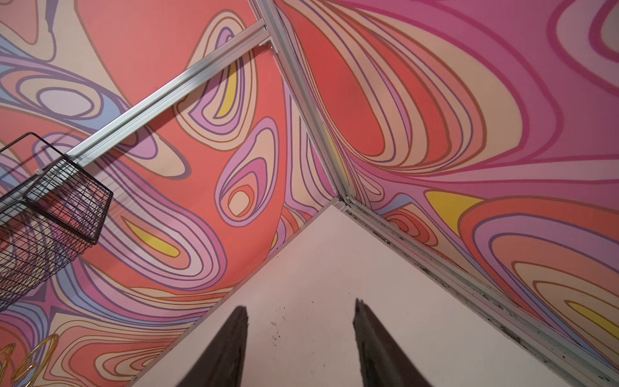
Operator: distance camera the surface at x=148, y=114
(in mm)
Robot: 389 mm
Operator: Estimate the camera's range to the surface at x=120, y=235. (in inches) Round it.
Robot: 19 in
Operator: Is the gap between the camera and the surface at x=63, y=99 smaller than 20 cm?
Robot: no
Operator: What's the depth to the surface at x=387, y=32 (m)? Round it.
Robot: 0.25 m
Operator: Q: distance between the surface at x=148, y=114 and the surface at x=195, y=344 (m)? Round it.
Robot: 0.52 m
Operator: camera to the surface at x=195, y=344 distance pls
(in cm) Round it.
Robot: 56 cm
